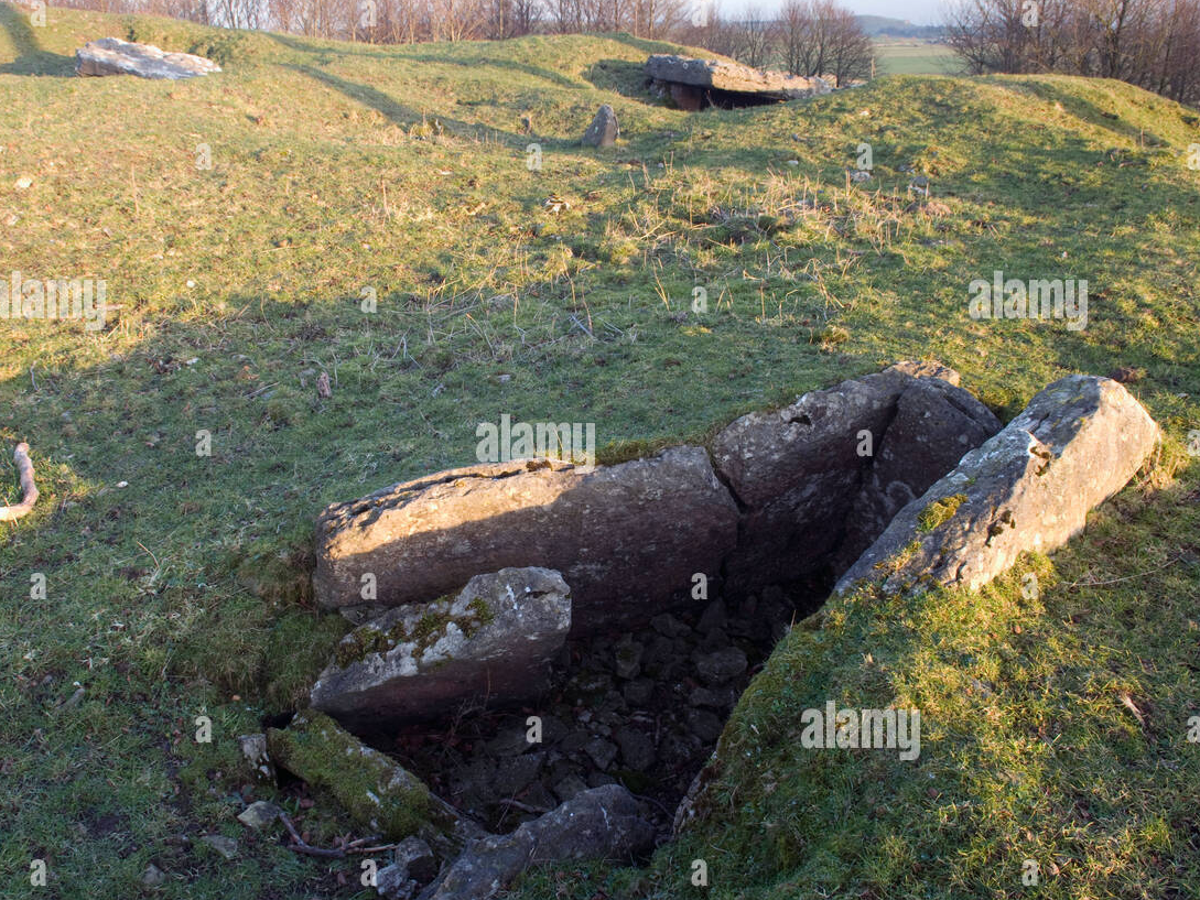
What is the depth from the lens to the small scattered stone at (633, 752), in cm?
625.8
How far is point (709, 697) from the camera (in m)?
6.613
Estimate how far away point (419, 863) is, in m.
5.039
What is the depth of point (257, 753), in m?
5.797
